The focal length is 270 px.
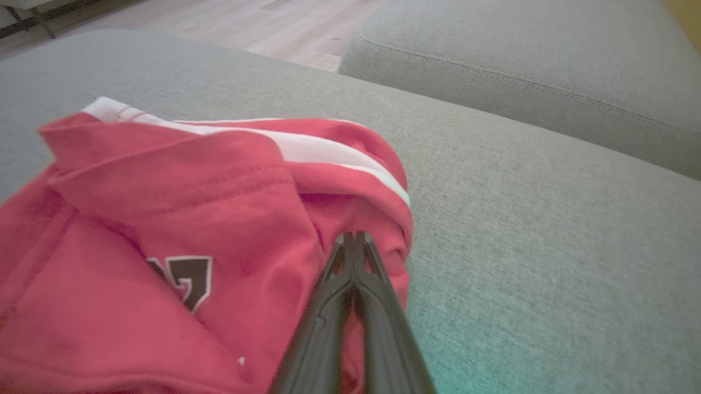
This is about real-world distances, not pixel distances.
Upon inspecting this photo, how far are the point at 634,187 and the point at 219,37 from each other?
171.4 cm

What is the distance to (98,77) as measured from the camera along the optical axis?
280 millimetres

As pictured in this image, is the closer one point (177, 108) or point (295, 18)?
point (177, 108)

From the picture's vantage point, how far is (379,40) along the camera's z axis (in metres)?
0.43

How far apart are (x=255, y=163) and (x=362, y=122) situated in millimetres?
130

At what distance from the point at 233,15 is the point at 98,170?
199.3cm

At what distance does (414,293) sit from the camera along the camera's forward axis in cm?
12.2

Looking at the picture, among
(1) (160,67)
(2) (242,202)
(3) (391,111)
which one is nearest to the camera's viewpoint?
(2) (242,202)

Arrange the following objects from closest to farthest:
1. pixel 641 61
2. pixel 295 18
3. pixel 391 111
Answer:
1. pixel 391 111
2. pixel 641 61
3. pixel 295 18

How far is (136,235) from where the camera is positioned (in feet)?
0.32

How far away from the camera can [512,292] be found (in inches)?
4.78

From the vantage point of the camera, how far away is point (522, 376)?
0.334 feet

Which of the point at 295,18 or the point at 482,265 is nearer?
the point at 482,265

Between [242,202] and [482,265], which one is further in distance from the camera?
[482,265]

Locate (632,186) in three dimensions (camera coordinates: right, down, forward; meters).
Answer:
(0.184, -0.021, 0.168)

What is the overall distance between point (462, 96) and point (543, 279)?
0.34m

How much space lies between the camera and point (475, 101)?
386mm

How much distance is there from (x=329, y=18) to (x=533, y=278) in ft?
5.84

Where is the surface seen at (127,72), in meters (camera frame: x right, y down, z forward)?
(-0.245, -0.160, 0.284)

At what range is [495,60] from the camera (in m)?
0.37

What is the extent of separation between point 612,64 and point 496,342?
17.94 inches

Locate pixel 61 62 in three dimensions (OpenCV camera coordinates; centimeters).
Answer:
(-37.5, -20.2, 32.4)

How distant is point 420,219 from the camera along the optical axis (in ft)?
0.48
